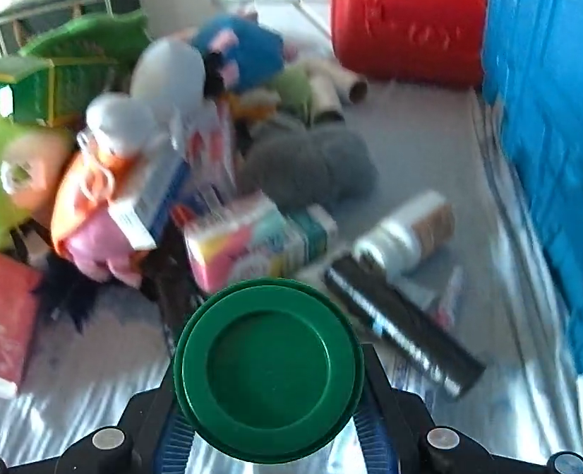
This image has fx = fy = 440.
| measured depth of point (403, 86) | 66.4 cm. |
| point (49, 400) range from camera | 29.8 cm. |
| point (328, 326) compared to point (418, 217), nearer | Point (328, 326). |
| farther object (point (79, 352) | point (112, 101)) | Point (79, 352). |
| camera-to-point (87, 173) distance | 29.0 cm. |
